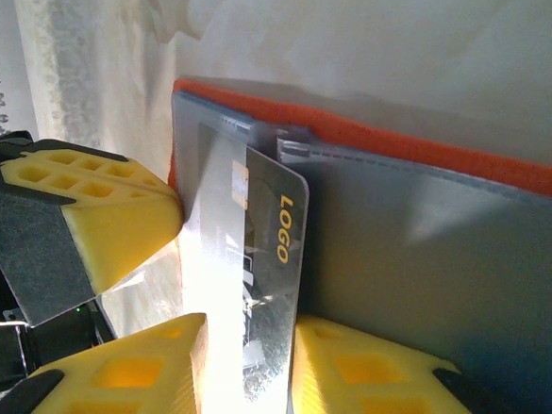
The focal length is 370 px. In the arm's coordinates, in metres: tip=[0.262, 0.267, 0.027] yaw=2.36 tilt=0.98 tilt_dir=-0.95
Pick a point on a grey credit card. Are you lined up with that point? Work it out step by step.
Grey credit card: at (242, 237)
Where the gripper would land if lowered straight down: (271, 323)
Offset right in the picture ~ -0.016 m
Offset up in the picture ~ 0.018 m
Picture right, in the arm's axes = (cos(yaw), sin(yaw)) = (cos(2.36), sin(2.36)) = (-0.710, 0.704)
Picture up, in the arm's axes = (-sin(yaw), cos(yaw)) = (-0.704, -0.710)
Move = offset right * picture right + offset up * picture up = -0.016 * (-0.710, 0.704) + 0.018 * (-0.704, -0.710) = (-0.001, -0.024) m
Target = tip + move = (0.262, 0.267) + (-0.001, -0.024) = (0.261, 0.243) m
Distance to move = sqrt((-0.001)**2 + (-0.024)**2) = 0.024 m
Lined up (within 0.02 m)? 0.024 >= 0.02, so no
